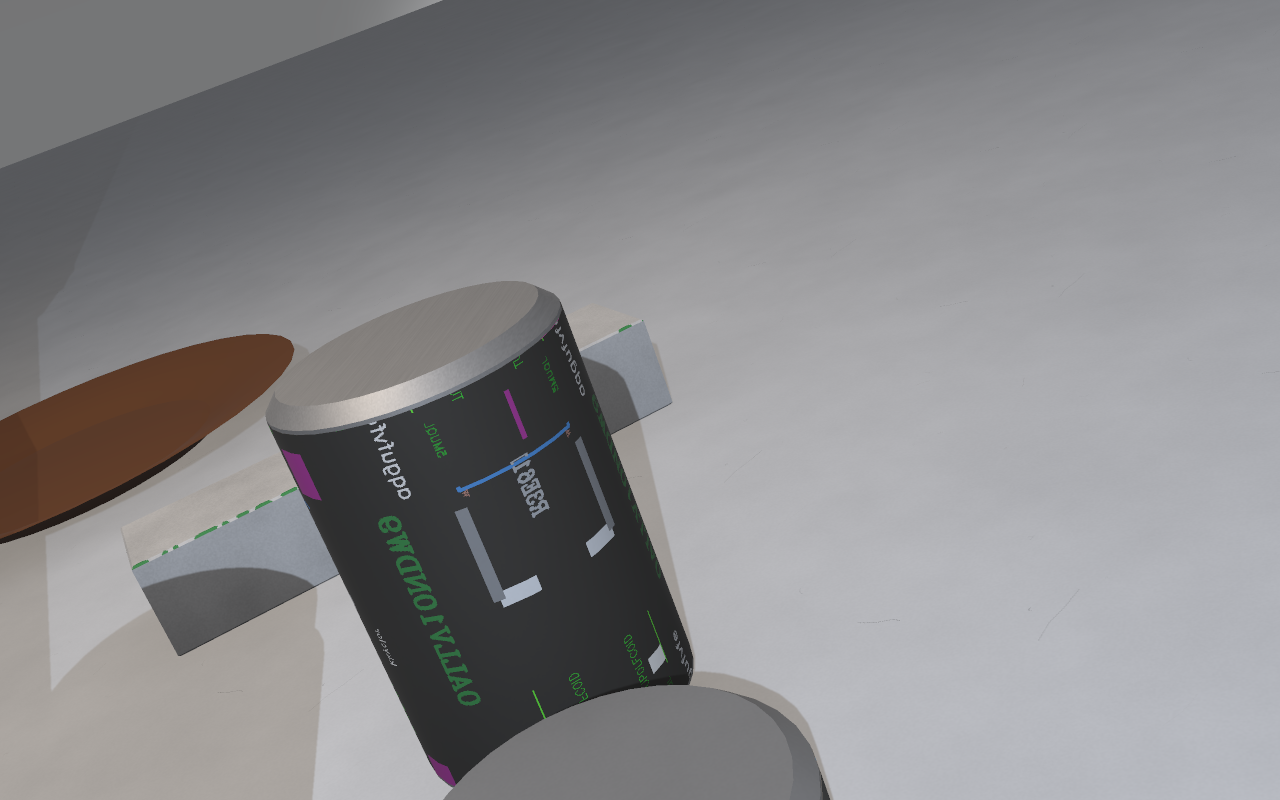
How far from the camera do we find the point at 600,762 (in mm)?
268

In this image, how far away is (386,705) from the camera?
1.272ft

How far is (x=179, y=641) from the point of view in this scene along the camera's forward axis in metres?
0.463

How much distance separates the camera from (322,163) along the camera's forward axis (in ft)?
5.290

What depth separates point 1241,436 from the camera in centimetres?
36.7

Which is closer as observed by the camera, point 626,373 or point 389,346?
point 389,346

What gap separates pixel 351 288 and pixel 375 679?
55.1 centimetres

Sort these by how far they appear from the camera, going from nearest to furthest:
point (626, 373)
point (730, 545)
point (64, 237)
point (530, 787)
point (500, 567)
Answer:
point (530, 787) → point (500, 567) → point (730, 545) → point (626, 373) → point (64, 237)

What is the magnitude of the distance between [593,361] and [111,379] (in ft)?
1.458

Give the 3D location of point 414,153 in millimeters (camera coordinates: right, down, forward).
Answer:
(-241, -263, 1425)

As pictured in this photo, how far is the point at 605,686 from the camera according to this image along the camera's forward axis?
314 millimetres

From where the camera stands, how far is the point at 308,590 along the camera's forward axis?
1.575 feet

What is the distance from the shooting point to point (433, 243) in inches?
37.94

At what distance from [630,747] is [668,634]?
64 millimetres

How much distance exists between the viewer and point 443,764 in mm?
328

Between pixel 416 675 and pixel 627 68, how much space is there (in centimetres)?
124.4

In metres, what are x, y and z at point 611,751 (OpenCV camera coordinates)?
(-0.006, 0.071, 0.270)

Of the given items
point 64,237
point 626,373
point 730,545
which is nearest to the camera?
point 730,545

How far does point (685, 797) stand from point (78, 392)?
2.235 ft

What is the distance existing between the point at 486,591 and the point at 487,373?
0.050 metres

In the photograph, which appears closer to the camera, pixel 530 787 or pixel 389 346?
pixel 530 787

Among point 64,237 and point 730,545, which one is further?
point 64,237

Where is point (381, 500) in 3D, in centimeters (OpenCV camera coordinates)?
(-5.6, 2.2, 29.1)
